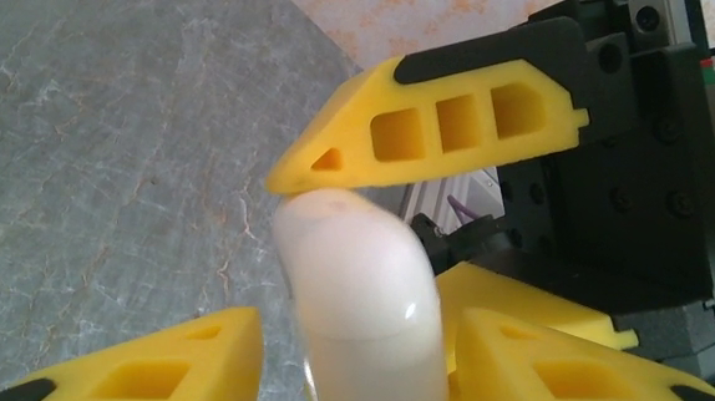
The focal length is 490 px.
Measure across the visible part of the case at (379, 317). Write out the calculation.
True size ≈ 2.2 cm
Endpoints: (302, 336), (439, 303)
Apparent size = sqrt((439 - 302)^2 + (336 - 303)^2) = 141 px
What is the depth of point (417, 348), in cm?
7.1
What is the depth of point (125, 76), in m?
0.424
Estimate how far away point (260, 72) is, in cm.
54.4
